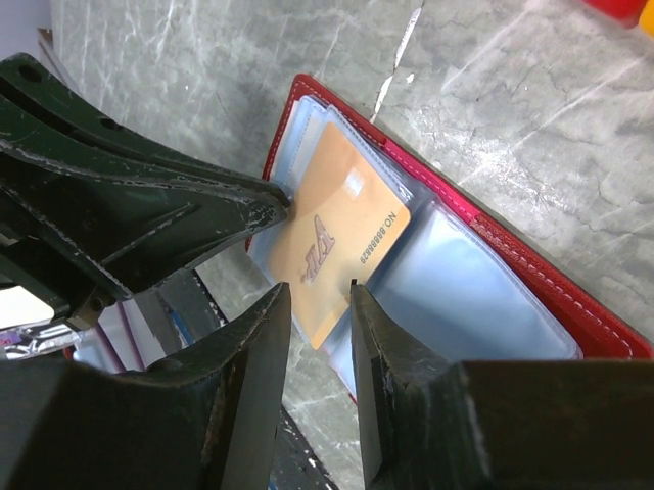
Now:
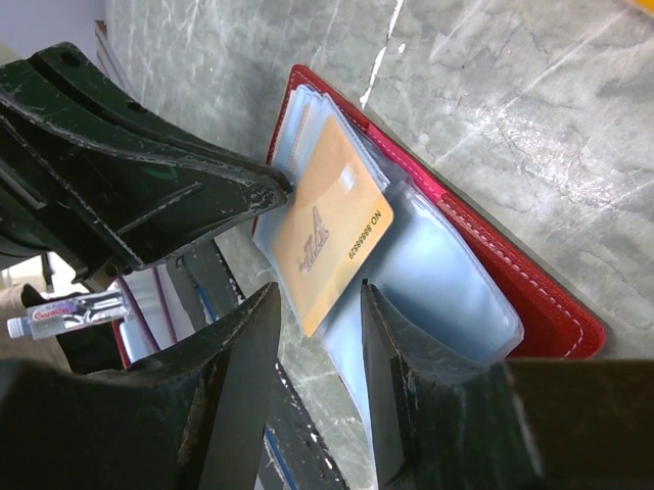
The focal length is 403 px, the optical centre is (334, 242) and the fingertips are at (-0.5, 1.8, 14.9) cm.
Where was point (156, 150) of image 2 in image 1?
[144, 172]
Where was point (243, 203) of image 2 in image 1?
[240, 222]
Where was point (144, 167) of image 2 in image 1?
[129, 191]
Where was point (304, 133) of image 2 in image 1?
[303, 146]
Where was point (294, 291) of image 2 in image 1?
[297, 303]
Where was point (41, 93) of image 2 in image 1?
[4, 115]
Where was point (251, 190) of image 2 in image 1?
[250, 208]
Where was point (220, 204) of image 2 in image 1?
[214, 224]
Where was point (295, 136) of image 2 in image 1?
[295, 149]
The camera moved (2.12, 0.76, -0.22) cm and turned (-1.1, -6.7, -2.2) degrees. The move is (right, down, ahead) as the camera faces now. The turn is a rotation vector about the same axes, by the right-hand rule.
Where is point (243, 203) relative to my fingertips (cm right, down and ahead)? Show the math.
Match in image 1: (240, 222)
Lens distortion: small
Corrected for the turn = (240, 222) rotated by (1.1, 6.7, 2.2) degrees = (289, 212)
Shift in x = 289 − 243 = 46 px
Pixels from centre = 289 − 334 = -45 px
Depth = (focal length × move right − pixels from centre × move ahead) / shift = (403 × 2.12 − (-45) × (-0.22)) / 46 = (854.36 − 9.9) / 46 = 844.46 / 46 = 18.4 cm
Right of the camera = (x − centre x) × depth / focal length = (243 − 334) × 18.4 / 403 = -4.2 cm
Down from the camera = (y − centre y) × depth / focal length = (203 − 242) × 18.4 / 403 = -1.8 cm
Offset = (right, down, depth) − fingertips = (-4.2, -1.8, 18.4) − (-0.5, 1.8, 14.9) = (-3.7, -3.6, 3.5) cm
Between the fingers? no
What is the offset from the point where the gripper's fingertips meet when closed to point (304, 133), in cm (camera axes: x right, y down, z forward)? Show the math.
Match in image 1: (303, 146)
Lens distortion: small
Corrected for the turn = (303, 146) rotated by (1.1, 6.7, 2.2) degrees = (354, 138)
Shift in x = 354 − 304 = 50 px
Pixels from centre = 354 − 334 = 20 px
Depth = (focal length × move right − pixels from centre × move ahead) / shift = (403 × 2.12 − 20 × (-0.22)) / 50 = (854.36 − (-4.4)) / 50 = 858.76 / 50 = 17.2 cm
Right of the camera = (x − centre x) × depth / focal length = (304 − 334) × 17.2 / 403 = -1.3 cm
Down from the camera = (y − centre y) × depth / focal length = (133 − 242) × 17.2 / 403 = -4.7 cm
Offset = (right, down, depth) − fingertips = (-1.3, -4.7, 17.2) − (-0.5, 1.8, 14.9) = (-0.8, -6.5, 2.3) cm
Between the fingers? no
